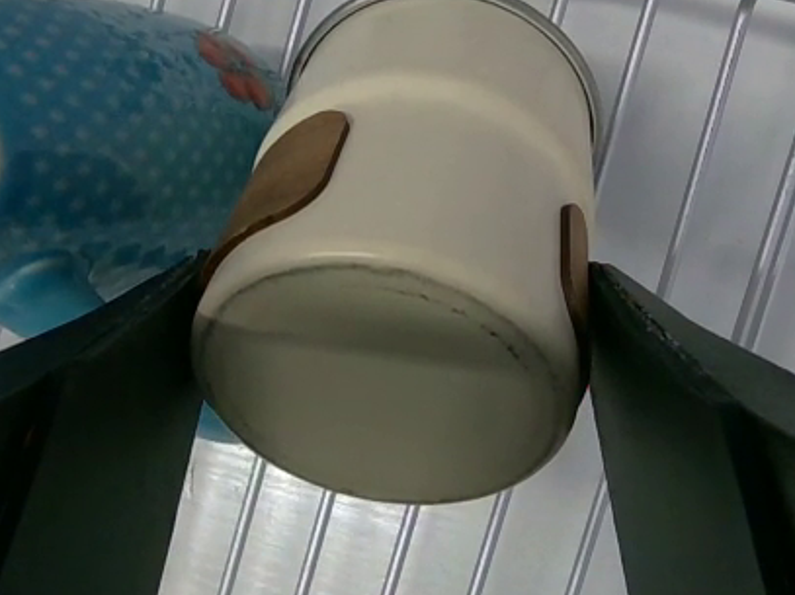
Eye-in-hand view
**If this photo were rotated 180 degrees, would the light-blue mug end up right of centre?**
yes

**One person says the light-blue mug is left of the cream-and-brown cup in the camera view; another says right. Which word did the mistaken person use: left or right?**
right

